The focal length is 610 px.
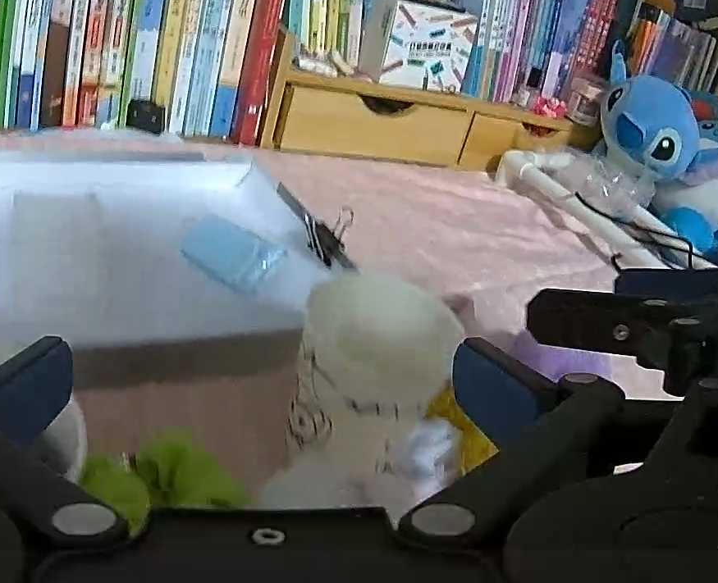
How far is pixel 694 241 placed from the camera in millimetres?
642

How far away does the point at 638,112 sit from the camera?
2.222ft

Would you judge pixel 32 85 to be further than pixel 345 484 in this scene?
Yes

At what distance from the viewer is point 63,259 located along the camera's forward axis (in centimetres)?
33.2

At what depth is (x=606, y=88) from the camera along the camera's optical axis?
0.758m

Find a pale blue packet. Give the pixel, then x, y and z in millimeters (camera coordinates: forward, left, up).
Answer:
(230, 252), at (401, 85, 25)

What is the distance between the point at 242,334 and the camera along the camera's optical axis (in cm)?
31.6

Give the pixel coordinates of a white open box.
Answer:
[9,203]

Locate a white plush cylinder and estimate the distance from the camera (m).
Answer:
(378, 334), 0.282 m

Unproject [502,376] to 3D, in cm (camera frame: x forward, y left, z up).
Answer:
(12.5, -3.0, -1.8)

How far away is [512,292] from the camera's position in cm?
51.4

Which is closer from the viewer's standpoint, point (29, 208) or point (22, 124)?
point (29, 208)

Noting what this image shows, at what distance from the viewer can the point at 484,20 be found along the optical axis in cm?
66.1

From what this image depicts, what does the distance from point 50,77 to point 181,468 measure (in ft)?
1.461

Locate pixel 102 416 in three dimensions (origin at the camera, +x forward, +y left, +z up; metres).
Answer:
(0.280, 0.123, -0.065)

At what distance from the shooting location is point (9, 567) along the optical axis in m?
0.049

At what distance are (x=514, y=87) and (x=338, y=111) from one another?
0.264 m

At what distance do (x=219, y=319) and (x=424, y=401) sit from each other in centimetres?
16.0

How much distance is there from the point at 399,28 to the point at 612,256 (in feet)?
1.128

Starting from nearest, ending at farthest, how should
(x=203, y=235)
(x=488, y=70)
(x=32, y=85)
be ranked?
(x=203, y=235), (x=32, y=85), (x=488, y=70)
